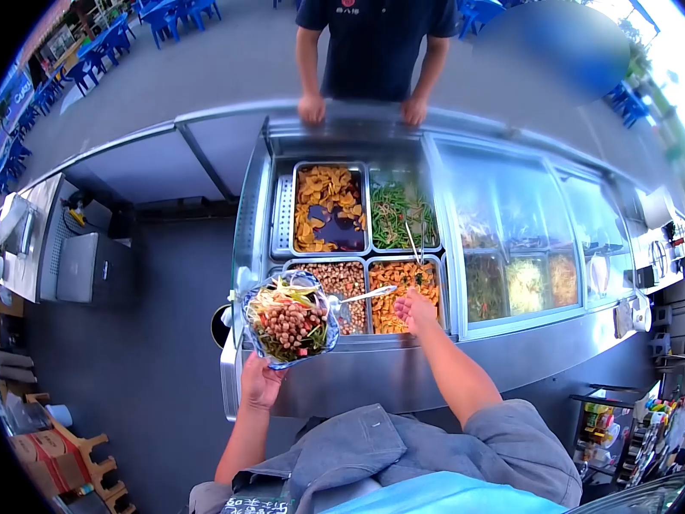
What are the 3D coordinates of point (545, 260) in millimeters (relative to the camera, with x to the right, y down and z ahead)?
(936, 16, 959)

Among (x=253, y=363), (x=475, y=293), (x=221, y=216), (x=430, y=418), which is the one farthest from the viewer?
(x=221, y=216)

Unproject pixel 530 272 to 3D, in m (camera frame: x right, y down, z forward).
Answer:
(0.833, 0.068, 0.954)

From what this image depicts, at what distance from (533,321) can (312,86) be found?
1.130 meters

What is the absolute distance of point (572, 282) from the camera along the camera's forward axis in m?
0.933

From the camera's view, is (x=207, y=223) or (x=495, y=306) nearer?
(x=495, y=306)

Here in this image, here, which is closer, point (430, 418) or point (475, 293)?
point (430, 418)

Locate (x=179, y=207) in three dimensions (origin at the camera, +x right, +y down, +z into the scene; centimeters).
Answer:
(-114.3, -34.1, 156.6)

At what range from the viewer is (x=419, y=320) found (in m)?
0.625

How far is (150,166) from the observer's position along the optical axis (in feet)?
4.557

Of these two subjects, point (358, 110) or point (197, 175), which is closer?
point (358, 110)

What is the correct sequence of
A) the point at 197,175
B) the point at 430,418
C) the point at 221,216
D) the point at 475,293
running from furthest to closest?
the point at 221,216, the point at 197,175, the point at 475,293, the point at 430,418

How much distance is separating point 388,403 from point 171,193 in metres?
1.802

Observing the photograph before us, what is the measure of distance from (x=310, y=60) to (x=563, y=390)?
2.721 metres

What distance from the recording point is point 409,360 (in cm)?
73.8

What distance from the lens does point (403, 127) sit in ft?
3.148

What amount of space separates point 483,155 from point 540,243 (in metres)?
0.504

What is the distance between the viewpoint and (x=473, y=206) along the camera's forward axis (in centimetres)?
100.4

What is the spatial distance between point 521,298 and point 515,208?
40.9cm

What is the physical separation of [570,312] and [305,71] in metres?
1.320

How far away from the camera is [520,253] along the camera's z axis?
37.85 inches

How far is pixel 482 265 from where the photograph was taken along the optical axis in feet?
3.146

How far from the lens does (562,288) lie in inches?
37.66
